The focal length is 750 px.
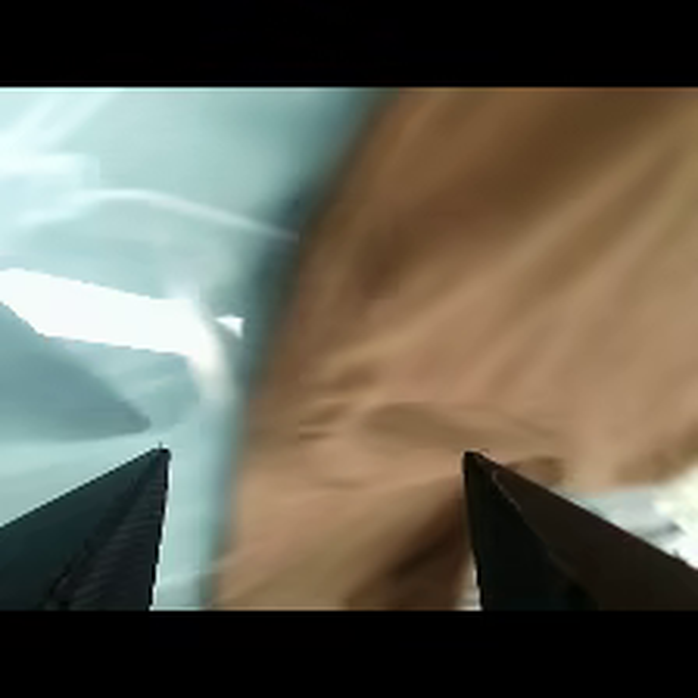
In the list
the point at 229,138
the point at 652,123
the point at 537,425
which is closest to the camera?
the point at 229,138

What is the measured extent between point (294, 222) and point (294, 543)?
14.0 cm

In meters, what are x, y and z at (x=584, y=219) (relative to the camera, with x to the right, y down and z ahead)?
(0.078, -0.043, 0.226)

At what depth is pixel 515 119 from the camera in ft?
0.586

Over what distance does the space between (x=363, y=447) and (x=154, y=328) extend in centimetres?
10.2

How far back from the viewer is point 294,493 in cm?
24.0

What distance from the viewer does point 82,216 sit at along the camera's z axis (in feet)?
0.432

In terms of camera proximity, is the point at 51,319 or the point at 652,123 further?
the point at 652,123

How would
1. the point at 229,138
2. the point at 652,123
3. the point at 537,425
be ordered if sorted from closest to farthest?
the point at 229,138 → the point at 652,123 → the point at 537,425

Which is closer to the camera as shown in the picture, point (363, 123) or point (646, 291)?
point (363, 123)

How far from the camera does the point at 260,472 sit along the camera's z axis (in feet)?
0.721

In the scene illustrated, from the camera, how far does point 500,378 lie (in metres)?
0.264

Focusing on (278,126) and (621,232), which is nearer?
(278,126)

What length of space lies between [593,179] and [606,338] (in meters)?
0.096

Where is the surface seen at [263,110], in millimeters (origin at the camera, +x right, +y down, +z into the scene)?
(-11, -46, 139)

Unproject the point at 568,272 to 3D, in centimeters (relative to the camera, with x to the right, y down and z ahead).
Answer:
(7.8, -2.9, 24.2)

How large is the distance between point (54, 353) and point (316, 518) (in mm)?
136

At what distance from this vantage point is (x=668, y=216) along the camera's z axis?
0.255m

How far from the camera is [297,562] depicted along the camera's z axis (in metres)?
0.278

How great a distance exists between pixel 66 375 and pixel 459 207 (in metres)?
0.102

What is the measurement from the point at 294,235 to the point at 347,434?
0.086 m

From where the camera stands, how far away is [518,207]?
0.202 meters

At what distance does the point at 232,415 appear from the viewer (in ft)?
0.637
